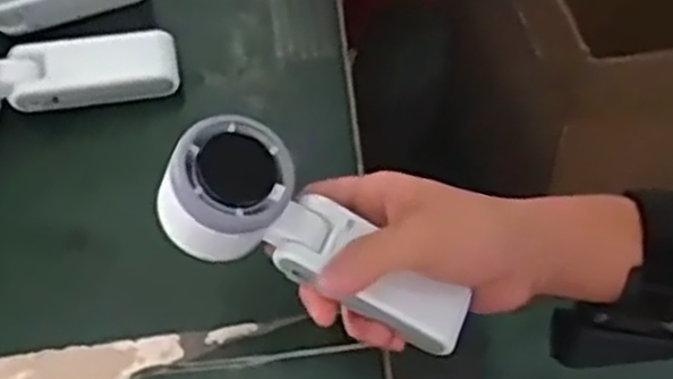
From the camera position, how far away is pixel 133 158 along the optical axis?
58.3 centimetres

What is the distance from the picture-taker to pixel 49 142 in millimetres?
590

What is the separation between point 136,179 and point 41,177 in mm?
58

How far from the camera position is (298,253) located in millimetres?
441

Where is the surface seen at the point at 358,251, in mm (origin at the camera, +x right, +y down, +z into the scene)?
(11, 30, 430)

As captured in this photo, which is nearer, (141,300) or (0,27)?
(141,300)

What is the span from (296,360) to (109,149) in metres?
0.191

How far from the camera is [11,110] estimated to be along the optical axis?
0.596 m

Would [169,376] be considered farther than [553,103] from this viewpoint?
No

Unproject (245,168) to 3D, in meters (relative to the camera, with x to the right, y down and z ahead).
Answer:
(-0.043, -0.010, 0.433)

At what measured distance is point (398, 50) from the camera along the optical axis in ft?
4.879

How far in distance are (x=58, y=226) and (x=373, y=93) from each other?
1.046 metres

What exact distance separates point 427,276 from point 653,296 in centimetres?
12.3

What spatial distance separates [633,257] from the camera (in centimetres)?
44.8

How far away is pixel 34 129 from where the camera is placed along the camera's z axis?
1.947ft

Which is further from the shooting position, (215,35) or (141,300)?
(215,35)

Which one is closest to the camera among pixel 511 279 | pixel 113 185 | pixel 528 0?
pixel 511 279

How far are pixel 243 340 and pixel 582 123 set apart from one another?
46.1cm

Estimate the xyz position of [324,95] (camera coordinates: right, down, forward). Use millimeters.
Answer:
(-8, -62, 593)

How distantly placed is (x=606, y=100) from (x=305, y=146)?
35.6cm

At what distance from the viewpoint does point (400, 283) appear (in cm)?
44.3

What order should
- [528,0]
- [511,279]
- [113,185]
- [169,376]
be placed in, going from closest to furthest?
[511,279] → [169,376] → [113,185] → [528,0]

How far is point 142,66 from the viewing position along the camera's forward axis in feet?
1.913
